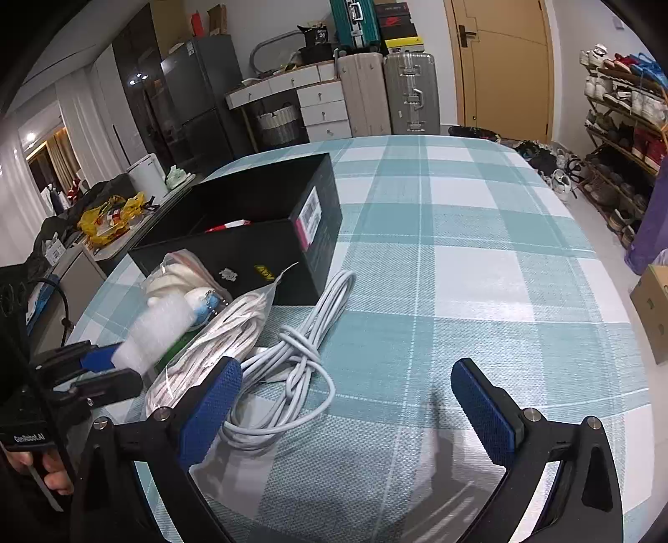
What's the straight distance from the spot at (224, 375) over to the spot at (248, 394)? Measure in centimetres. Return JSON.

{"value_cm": 6.4}

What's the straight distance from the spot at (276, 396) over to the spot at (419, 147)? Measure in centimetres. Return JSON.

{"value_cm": 44.8}

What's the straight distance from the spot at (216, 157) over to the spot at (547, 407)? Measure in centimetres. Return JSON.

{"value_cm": 270.3}

